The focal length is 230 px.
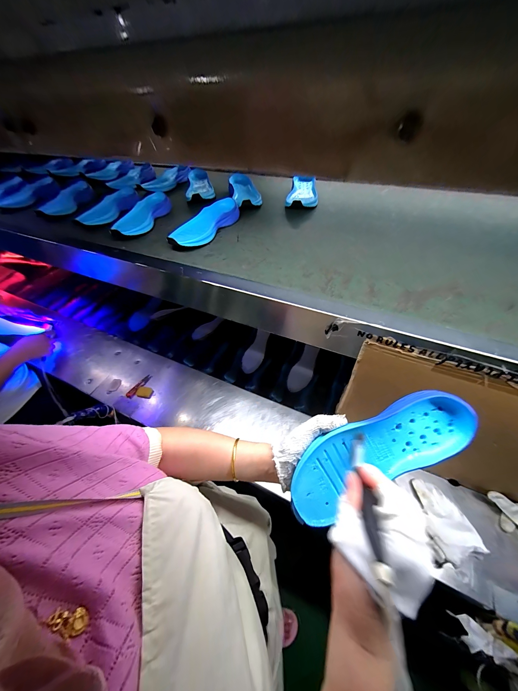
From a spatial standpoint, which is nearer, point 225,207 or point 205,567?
point 205,567

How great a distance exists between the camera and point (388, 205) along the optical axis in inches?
28.94

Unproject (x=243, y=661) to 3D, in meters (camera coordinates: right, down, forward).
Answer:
(-0.012, 0.246, 0.183)

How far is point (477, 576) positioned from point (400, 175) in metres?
0.784

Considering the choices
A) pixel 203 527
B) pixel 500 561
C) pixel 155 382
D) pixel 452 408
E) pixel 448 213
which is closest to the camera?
pixel 203 527

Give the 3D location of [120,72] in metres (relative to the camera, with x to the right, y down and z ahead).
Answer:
(-0.140, -0.277, 0.237)

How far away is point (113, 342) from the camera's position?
38.55 inches

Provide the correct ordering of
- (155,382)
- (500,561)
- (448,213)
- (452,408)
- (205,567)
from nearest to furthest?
(205,567) < (452,408) < (500,561) < (448,213) < (155,382)

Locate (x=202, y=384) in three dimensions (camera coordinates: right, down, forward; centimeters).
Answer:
(-20.1, 13.8, 82.8)

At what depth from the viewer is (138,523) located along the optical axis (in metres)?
0.212

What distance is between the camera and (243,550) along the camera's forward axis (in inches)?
12.57

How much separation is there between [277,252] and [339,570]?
56.4 centimetres

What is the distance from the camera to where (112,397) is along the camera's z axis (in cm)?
81.8

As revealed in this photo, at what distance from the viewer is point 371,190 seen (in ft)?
2.625

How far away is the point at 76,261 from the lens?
0.663 m

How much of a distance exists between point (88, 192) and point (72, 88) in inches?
33.80

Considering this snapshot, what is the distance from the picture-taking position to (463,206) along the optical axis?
2.190 feet

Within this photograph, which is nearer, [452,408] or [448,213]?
[452,408]

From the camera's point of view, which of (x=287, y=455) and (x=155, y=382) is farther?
(x=155, y=382)

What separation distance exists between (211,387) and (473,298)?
71.6 centimetres

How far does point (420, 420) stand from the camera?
32.2cm

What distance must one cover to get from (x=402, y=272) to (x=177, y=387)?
747 millimetres

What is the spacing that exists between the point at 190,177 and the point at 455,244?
0.902 m
